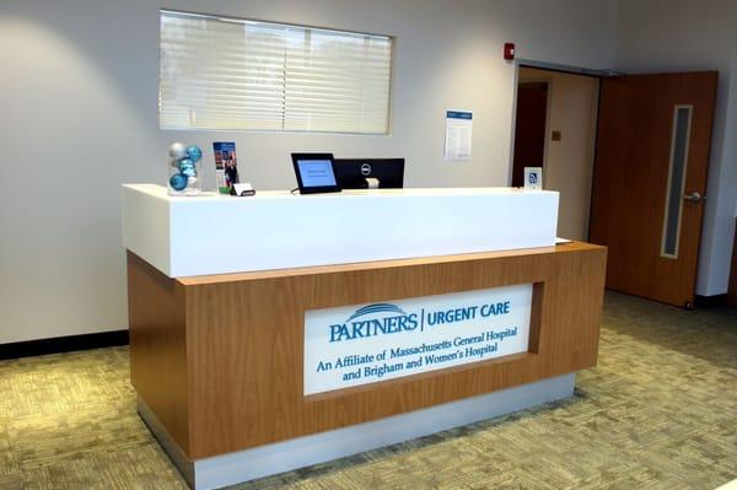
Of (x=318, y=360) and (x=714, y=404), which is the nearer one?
(x=318, y=360)

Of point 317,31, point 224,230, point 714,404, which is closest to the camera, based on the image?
point 224,230

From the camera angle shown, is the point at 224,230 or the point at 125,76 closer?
the point at 224,230

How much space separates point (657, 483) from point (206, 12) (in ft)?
11.8

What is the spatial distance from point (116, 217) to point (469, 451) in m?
2.57

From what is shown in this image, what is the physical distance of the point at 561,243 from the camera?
3619mm

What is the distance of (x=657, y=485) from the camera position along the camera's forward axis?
2766 mm

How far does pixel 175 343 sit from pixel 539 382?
1.92 meters

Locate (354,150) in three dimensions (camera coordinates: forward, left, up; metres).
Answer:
(4.95, 0.10, 0.69)

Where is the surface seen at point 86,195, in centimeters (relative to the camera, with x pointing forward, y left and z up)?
(407, 169, 29)

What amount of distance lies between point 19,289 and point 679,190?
5075 mm

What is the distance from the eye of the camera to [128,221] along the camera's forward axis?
306 centimetres

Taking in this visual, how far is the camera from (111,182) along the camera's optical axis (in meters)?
4.14

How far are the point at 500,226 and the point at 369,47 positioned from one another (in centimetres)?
226

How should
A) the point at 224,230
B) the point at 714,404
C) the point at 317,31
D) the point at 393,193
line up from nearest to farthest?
the point at 224,230
the point at 393,193
the point at 714,404
the point at 317,31

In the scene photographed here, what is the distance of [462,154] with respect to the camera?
549cm

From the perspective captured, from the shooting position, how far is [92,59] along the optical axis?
3973 mm

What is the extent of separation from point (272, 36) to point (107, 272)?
6.17 feet

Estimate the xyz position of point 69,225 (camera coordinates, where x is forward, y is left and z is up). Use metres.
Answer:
(4.05, 1.79, 0.12)

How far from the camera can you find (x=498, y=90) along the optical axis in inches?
221

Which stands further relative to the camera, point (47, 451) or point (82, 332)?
point (82, 332)

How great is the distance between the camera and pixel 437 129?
17.4 ft

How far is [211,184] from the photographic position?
15.0 feet
